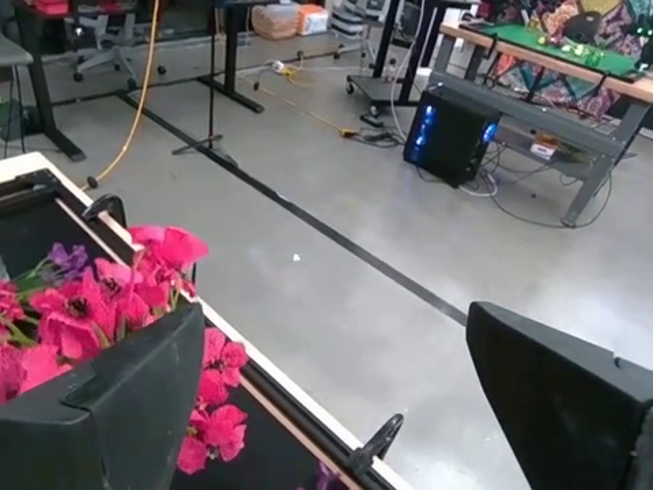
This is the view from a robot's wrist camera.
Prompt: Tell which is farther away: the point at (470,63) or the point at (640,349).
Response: the point at (470,63)

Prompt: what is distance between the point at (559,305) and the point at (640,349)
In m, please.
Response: 0.36 m

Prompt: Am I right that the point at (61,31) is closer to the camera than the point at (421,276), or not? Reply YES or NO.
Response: NO

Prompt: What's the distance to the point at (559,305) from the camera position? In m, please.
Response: 2.19 m

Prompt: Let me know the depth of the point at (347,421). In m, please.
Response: 1.50 m

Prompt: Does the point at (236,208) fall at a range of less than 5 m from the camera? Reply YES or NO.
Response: YES

